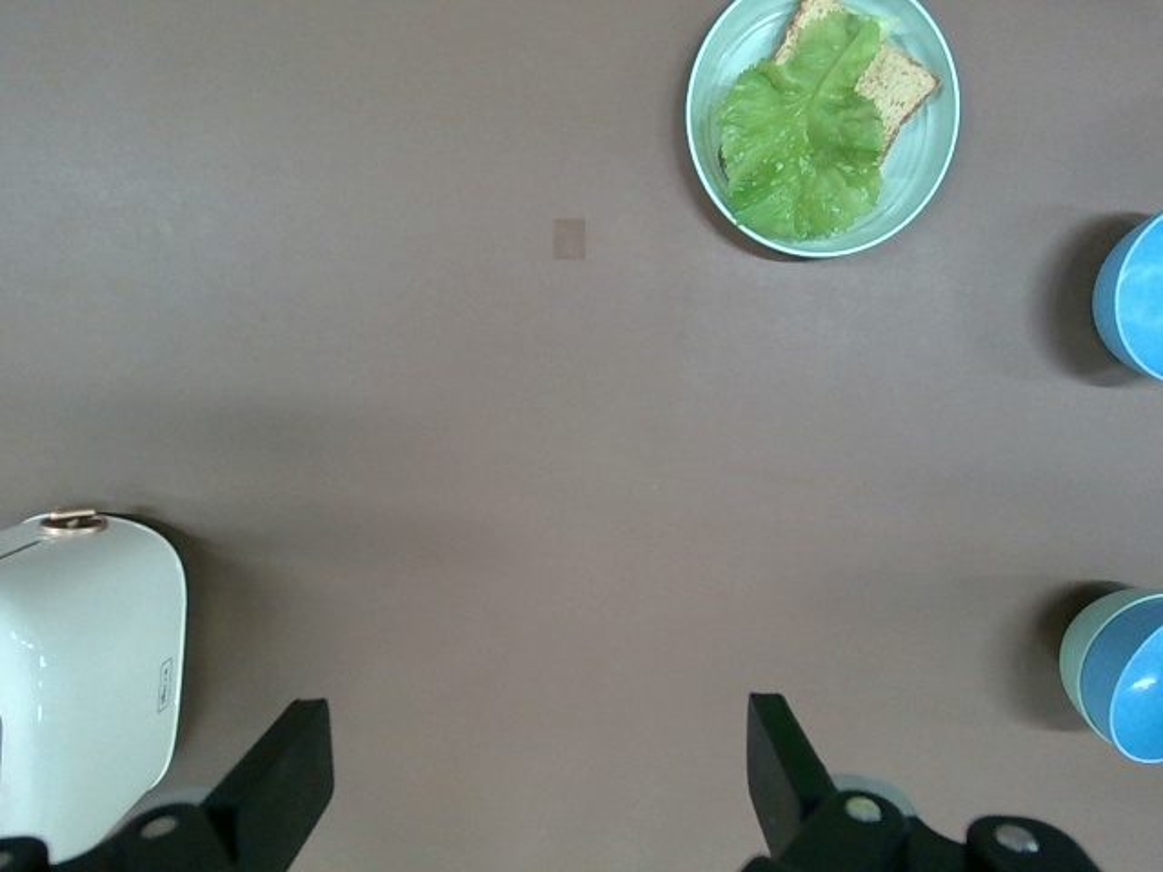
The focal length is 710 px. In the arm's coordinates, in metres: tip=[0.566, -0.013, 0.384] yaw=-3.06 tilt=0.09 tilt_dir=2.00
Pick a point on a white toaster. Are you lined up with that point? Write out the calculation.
White toaster: pixel (91, 582)
Spot straight below the gripper: (558, 438)
Error right in the image ~ -0.305 m
Error up in the image ~ -0.071 m
Image right, in the arm's axes = (cos(yaw), sin(yaw)) = (cos(-3.06), sin(-3.06)) = (-0.997, -0.082)
Image up, in the arm's axes = (-sin(yaw), cos(yaw)) = (0.082, -0.997)
Move = error right * image right + error up * image up = -0.305 * (-0.997, -0.082) + (-0.071) * (0.082, -0.997) = (0.298, 0.096) m
Target = tip + move = (0.566, -0.013) + (0.298, 0.096) = (0.864, 0.083) m
Length of the move = sqrt(0.298**2 + 0.096**2) = 0.313 m
Lined up (within 0.02 m)? 0.313 >= 0.02, so no
